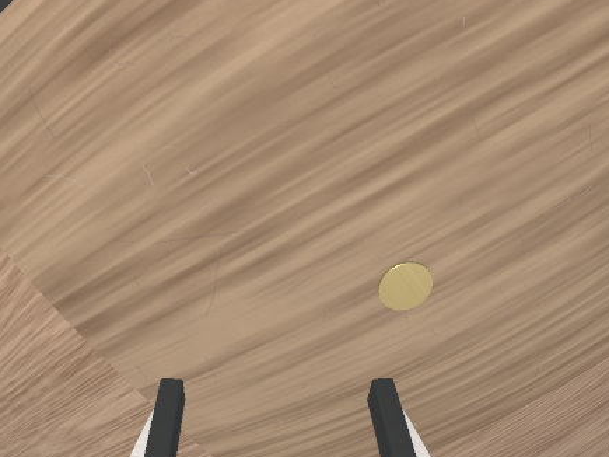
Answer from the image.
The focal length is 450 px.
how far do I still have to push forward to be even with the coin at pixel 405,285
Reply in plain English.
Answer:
The along-axis distance from the fingertips to the coin at pixel 405,285 works out to 1.9 inches.
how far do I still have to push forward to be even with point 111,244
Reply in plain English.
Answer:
The along-axis distance from the fingertips to point 111,244 works out to 2.1 inches.
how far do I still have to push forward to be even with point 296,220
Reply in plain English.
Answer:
The along-axis distance from the fingertips to point 296,220 works out to 2.0 inches.
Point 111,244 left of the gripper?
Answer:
yep
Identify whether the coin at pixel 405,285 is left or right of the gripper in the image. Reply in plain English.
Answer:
With respect to the fingers, the coin at pixel 405,285 is located on the right.
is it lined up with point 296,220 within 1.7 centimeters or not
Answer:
nope
